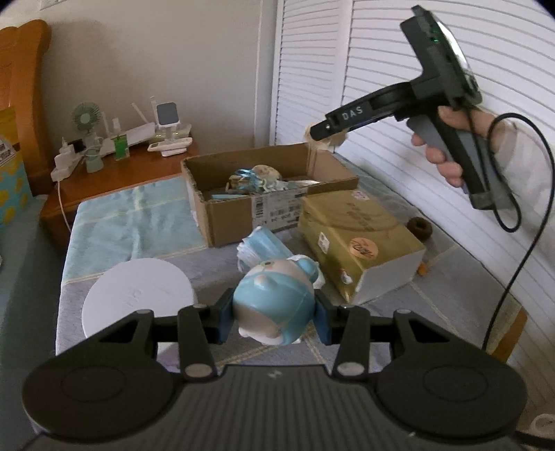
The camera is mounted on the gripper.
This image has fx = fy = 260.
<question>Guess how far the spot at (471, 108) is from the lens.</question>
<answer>Somewhere near 14.4 centimetres.</answer>
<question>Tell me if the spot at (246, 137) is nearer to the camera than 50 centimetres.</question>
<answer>No</answer>
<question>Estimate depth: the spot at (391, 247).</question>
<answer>Its depth is about 24.5 centimetres.</answer>
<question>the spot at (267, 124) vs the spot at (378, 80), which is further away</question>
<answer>The spot at (267, 124) is further.</answer>
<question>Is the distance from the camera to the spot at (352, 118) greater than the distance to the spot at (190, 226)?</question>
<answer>No</answer>
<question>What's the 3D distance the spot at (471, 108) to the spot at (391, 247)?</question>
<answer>Around 15.8 centimetres.</answer>
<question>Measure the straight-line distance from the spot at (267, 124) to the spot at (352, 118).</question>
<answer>They're about 88.9 centimetres apart.</answer>
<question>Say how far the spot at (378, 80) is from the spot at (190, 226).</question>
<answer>Around 45.3 centimetres, point to point.</answer>
